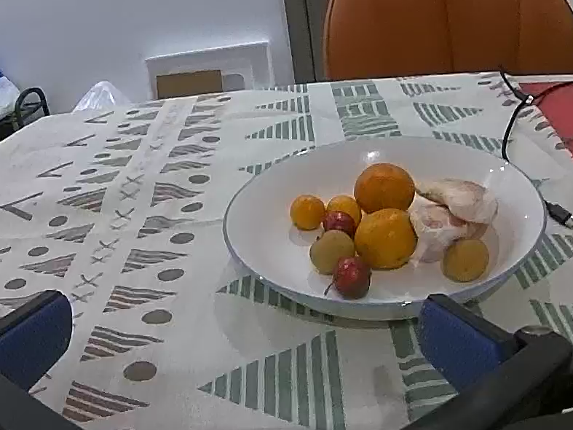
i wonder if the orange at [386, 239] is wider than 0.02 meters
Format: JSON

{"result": true}

